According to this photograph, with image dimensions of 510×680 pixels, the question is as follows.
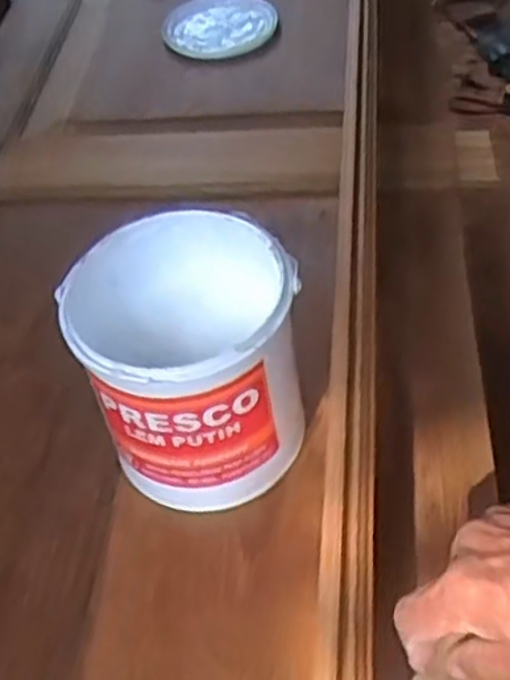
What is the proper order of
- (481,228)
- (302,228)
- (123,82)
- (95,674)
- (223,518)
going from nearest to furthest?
(95,674) < (223,518) < (302,228) < (123,82) < (481,228)

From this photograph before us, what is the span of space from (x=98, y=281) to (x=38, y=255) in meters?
0.293

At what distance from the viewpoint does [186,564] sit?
0.716 m

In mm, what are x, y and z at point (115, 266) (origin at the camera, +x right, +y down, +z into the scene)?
(-116, -61, 706)

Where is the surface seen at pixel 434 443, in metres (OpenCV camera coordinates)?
(0.161, 0.092, 0.771)

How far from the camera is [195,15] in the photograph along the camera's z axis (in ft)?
4.093

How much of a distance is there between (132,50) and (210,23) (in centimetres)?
13.1

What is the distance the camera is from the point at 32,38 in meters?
1.206

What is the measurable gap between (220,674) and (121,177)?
601 mm

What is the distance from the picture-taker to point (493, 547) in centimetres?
42.9

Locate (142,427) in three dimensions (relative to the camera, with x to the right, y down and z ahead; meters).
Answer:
(-0.086, 0.066, 0.659)

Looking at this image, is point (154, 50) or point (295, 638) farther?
point (154, 50)

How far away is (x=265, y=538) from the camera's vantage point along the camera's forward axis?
0.721m

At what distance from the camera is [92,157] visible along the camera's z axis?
106.3cm

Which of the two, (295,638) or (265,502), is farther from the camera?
(265,502)

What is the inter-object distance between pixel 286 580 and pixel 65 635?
17.8 centimetres

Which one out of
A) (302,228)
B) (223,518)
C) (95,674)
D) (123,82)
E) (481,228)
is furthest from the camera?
(481,228)

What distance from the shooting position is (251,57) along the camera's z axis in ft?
3.873

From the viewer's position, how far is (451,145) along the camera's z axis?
3.295 ft

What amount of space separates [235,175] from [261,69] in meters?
0.232

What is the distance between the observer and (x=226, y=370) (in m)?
0.619

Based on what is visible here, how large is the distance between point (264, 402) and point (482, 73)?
5.695 feet

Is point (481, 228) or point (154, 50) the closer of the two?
point (154, 50)
